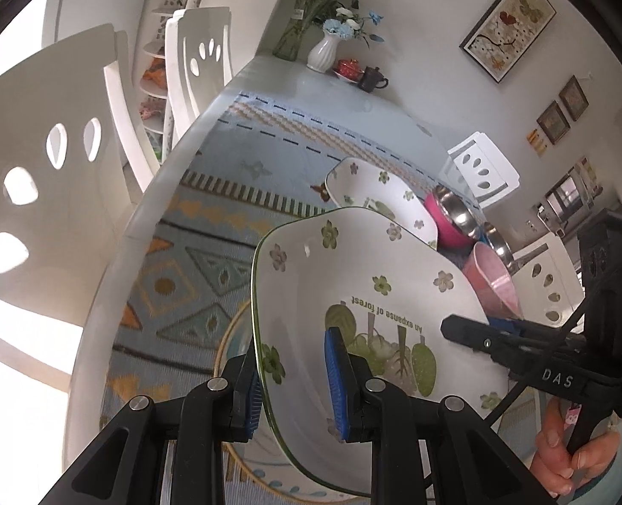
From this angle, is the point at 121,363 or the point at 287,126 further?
the point at 287,126

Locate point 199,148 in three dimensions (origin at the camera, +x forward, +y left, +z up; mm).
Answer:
(312, 148, 142)

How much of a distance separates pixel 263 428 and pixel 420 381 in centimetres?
12.4

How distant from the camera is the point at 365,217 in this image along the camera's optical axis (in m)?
0.19

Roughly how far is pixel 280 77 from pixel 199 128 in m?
0.41

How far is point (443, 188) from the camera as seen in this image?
0.42m

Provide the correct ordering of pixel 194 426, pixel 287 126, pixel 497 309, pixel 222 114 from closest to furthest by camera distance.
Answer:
pixel 194 426, pixel 497 309, pixel 222 114, pixel 287 126

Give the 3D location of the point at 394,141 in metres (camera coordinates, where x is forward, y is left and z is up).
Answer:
(0.635, -0.224, 0.297)

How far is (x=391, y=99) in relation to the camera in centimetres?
96.7

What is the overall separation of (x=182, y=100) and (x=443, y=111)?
43.31 inches

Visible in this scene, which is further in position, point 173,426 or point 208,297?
point 208,297

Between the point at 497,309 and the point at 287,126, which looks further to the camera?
the point at 287,126

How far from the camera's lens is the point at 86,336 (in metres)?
0.14

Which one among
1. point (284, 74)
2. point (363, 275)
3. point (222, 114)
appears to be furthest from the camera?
point (284, 74)

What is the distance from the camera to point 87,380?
0.12m

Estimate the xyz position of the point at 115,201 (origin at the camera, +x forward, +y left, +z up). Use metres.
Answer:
(0.284, 0.267, 0.076)

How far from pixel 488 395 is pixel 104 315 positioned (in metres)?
0.31

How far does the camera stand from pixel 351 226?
18.1 centimetres

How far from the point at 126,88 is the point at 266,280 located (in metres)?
0.35

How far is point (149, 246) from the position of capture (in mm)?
211

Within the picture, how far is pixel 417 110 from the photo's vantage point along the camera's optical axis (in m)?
1.00

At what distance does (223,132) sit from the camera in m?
0.35

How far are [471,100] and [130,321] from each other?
1.40 meters
